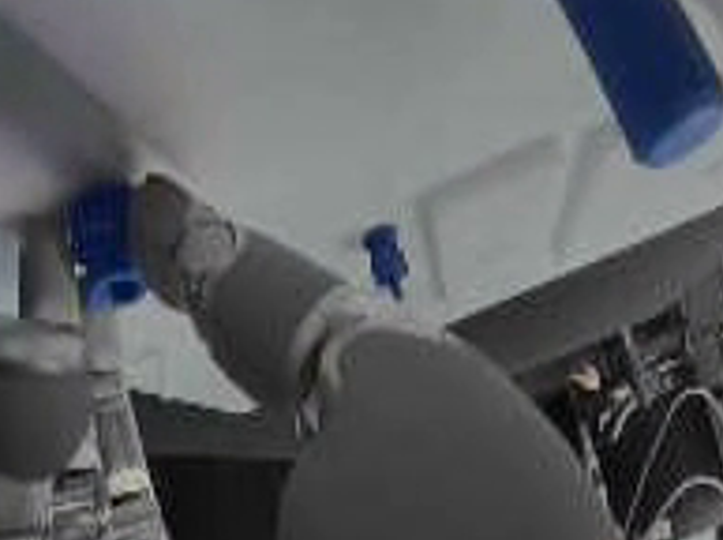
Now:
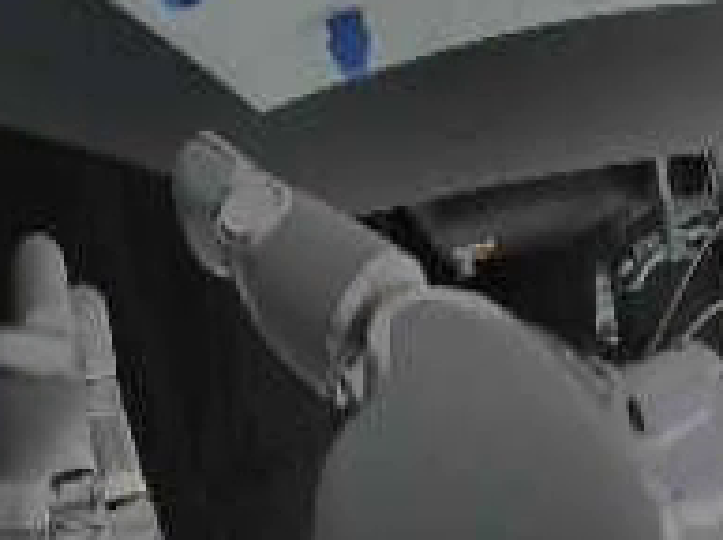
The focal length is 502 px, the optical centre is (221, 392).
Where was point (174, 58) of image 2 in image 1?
[158, 400]
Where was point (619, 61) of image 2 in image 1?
[553, 302]
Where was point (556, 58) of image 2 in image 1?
[493, 319]
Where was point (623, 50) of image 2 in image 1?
[554, 295]
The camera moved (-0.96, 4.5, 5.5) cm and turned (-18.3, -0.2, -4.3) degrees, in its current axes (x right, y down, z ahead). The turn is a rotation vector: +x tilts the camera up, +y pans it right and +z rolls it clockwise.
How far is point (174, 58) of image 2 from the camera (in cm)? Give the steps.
Same point in image 1: (158, 400)
Lens distortion: too large to triangulate
Depth: about 24.5 cm
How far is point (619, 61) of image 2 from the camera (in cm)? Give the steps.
Same point in image 1: (553, 302)
Lens distortion: too large to triangulate
Depth: about 26.7 cm
